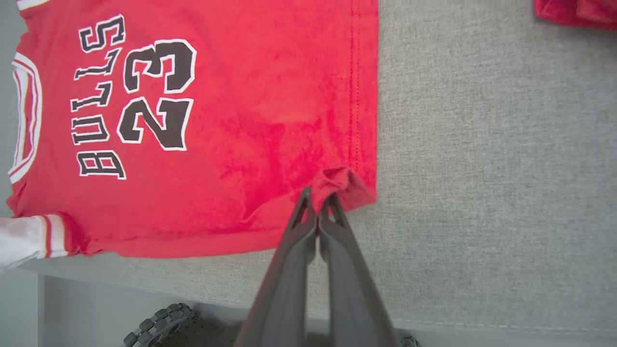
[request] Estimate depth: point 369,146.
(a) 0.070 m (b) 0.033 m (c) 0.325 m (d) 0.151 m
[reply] d
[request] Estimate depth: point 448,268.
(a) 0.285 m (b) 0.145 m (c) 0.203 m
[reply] b
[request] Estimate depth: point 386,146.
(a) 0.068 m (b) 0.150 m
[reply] b
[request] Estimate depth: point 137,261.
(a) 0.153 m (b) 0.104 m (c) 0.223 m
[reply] c
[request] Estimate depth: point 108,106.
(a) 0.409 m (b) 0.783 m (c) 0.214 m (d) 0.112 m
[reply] c
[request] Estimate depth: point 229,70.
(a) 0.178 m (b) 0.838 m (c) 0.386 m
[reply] a
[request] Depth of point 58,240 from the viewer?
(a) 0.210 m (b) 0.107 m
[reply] a
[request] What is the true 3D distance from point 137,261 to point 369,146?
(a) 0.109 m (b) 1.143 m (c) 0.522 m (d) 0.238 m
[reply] d
